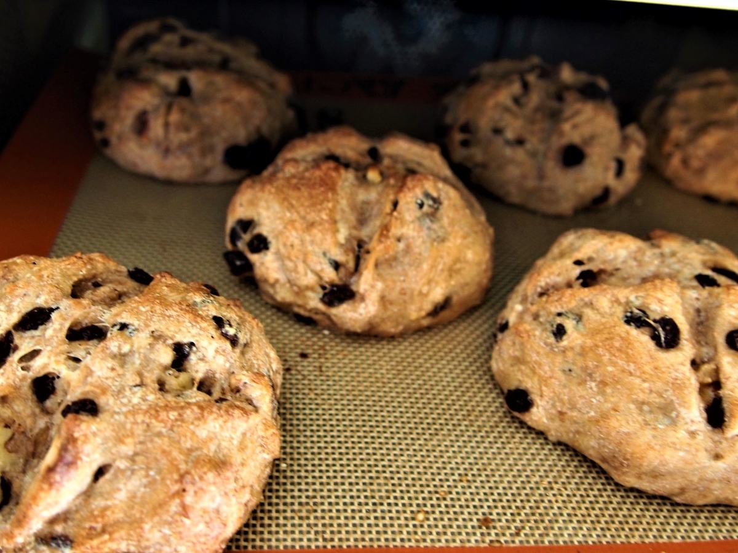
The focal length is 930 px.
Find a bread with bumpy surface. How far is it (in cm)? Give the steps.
Position in the image: (361, 233)
Opposite edges: (228, 209), (491, 257)
Apparent size = √((491 - 228)² + (257 - 209)²) = 267 px
Physical size ≈ 10.0 cm
Depth = focal length · physical size / apparent size = 930 · 10.0 / 267 = 34.8 cm
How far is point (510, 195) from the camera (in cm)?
41.5
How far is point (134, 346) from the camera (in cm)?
27.9
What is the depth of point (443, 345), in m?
0.35
